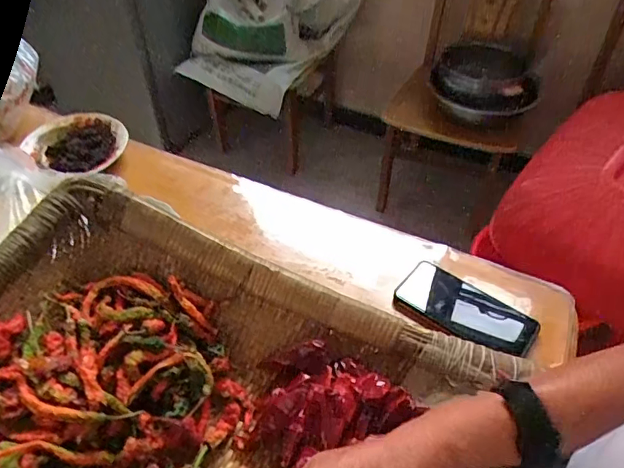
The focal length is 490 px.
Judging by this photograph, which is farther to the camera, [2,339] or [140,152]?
[140,152]

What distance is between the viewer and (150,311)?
537mm

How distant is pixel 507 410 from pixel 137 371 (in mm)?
353

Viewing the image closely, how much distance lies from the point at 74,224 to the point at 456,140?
1268 millimetres

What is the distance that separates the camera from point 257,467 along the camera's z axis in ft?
1.63

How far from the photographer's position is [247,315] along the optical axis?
554 mm

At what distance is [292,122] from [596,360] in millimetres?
1460

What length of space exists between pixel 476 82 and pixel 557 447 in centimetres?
122.6

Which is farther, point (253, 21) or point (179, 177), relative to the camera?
point (253, 21)

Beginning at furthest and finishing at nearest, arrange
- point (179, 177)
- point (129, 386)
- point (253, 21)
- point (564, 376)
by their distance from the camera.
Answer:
point (253, 21) → point (179, 177) → point (129, 386) → point (564, 376)

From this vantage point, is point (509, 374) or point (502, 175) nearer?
point (509, 374)

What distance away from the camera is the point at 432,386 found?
0.52m

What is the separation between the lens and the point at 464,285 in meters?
0.65

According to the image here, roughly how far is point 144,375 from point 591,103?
1.48 metres

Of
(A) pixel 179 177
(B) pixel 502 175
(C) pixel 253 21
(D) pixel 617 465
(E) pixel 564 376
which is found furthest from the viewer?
(B) pixel 502 175

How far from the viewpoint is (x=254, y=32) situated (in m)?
1.51

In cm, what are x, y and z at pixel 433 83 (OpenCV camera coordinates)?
(31.6, -39.3, 127.5)

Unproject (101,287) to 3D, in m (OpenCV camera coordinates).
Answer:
(-0.236, 0.059, 0.547)

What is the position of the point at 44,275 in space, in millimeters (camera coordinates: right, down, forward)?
(-305, 47, 558)

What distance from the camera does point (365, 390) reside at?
0.47 m

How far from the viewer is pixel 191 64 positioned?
5.299ft

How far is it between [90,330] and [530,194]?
1.07 m

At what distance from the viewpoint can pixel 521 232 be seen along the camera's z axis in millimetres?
1261
